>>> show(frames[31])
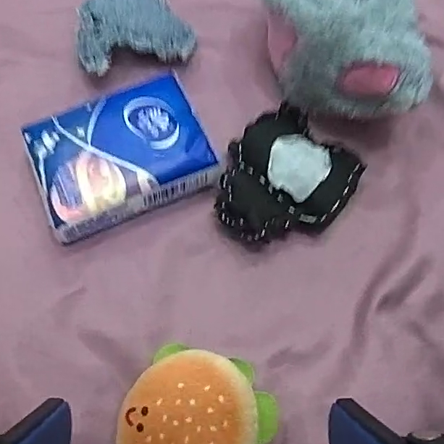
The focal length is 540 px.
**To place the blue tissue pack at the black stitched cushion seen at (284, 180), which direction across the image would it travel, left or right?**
Right.

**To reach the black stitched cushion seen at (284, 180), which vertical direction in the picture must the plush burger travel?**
Up.

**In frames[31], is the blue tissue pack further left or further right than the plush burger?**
Left.

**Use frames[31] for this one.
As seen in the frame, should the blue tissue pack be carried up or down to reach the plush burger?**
Down.

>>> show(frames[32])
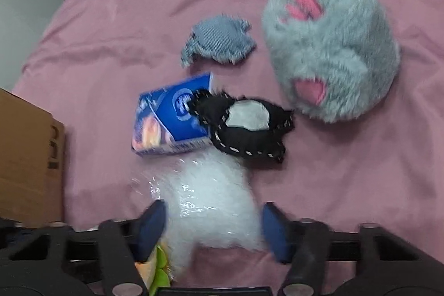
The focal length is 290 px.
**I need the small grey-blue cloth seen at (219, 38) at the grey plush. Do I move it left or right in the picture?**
Right.

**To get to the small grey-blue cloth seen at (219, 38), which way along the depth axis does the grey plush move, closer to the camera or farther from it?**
Farther.

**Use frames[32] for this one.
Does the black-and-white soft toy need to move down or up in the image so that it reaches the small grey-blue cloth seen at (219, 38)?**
Up.

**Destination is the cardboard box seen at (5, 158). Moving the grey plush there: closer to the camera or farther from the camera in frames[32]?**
Farther.

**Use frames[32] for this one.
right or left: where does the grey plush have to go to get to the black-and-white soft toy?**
Left.

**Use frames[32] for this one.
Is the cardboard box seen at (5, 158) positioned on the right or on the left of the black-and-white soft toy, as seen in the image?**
Left.

